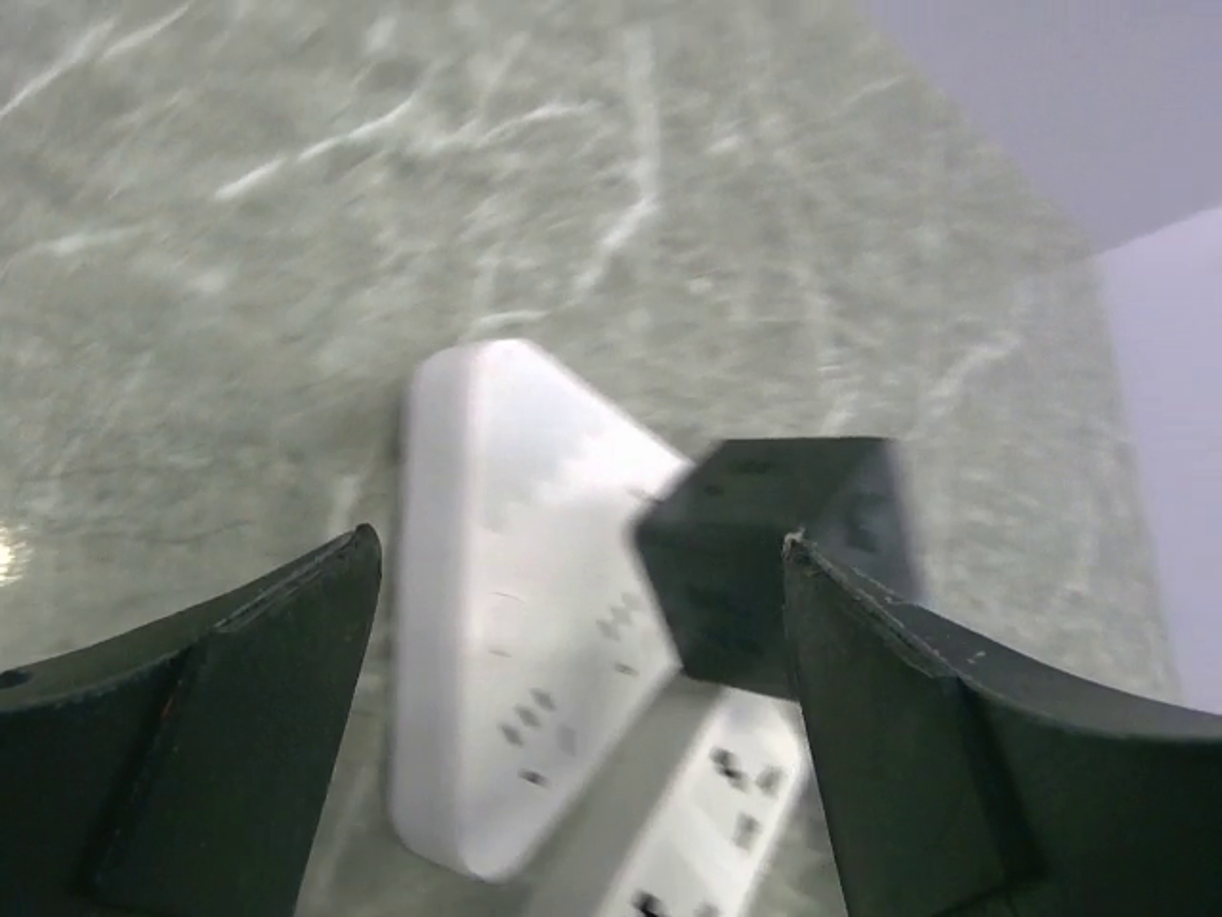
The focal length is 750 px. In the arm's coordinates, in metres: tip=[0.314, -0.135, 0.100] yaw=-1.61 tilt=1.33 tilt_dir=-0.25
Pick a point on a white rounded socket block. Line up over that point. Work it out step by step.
White rounded socket block: at (531, 640)
Where the gripper would land: (465, 584)
Error right in the image ≈ 0.022 m
Error up in the image ≈ -0.010 m
Image right, in the arm's axes = (cos(yaw), sin(yaw)) = (cos(-1.61), sin(-1.61)) = (-0.039, -0.999)
Image up, in the arm's axes = (-sin(yaw), cos(yaw)) = (0.999, -0.039)
Move = error right * image right + error up * image up = 0.022 * (-0.039, -0.999) + (-0.010) * (0.999, -0.039) = (-0.011, -0.022) m
Goal = tip + move = (0.314, -0.135) + (-0.011, -0.022) = (0.303, -0.157) m
Distance to move = sqrt((-0.011)^2 + (-0.022)^2) = 0.025 m
Already lined up (within 0.02 m)? 0.025 >= 0.02, so no
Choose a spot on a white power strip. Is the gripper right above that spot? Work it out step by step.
White power strip: at (676, 835)
Where the gripper would land: (465, 584)
Error right in the image ≈ 0.084 m
Error up in the image ≈ -0.060 m
Image right, in the arm's axes = (cos(yaw), sin(yaw)) = (cos(-1.61), sin(-1.61)) = (-0.039, -0.999)
Image up, in the arm's axes = (-sin(yaw), cos(yaw)) = (0.999, -0.039)
Move = error right * image right + error up * image up = 0.084 * (-0.039, -0.999) + (-0.060) * (0.999, -0.039) = (-0.063, -0.082) m
Goal = tip + move = (0.314, -0.135) + (-0.063, -0.082) = (0.251, -0.217) m
Distance to move = sqrt((-0.063)^2 + (-0.082)^2) = 0.103 m
Lined up (within 0.02 m)? 0.103 >= 0.02, so no
